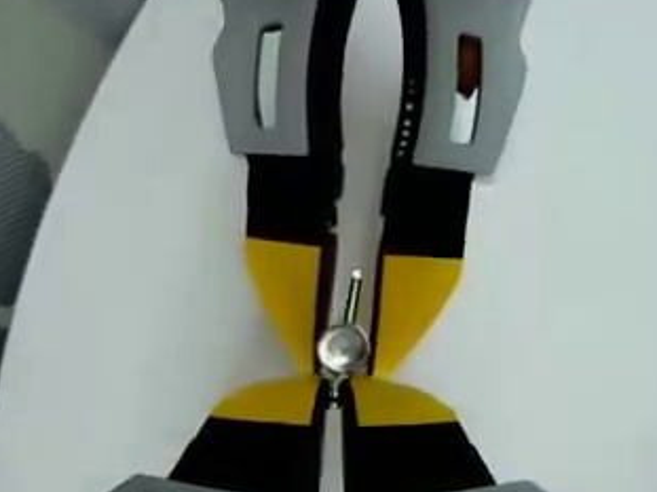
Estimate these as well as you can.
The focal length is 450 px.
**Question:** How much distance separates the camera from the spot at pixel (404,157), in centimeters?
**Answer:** 10.6

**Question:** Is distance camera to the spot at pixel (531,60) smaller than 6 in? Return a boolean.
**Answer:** False

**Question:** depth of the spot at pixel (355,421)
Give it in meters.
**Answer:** 0.093

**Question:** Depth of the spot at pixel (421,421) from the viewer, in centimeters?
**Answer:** 9.0

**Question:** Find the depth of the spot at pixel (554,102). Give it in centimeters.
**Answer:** 20.2

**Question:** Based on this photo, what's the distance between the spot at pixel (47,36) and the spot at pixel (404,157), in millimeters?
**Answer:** 228

